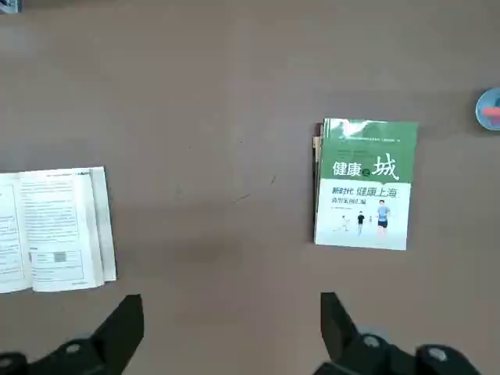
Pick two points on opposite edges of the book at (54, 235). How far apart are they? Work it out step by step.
Real span ≈ 23.6 cm
Edge pixels: (50, 170), (58, 290)
Span in pixels = √((58 - 50)² + (290 - 170)²) = 120 px
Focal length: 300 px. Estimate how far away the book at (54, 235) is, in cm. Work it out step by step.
Distance from the camera = focal length × real span / span in pixels = 300 × 23.6 / 120 = 59.0 cm
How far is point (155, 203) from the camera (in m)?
0.617
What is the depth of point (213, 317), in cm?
63.4
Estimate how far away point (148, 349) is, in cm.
64.3
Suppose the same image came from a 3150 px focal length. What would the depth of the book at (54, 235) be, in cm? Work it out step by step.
Distance from the camera = focal length × real span / span in pixels = 3150 × 23.6 / 120 = 619.5 cm
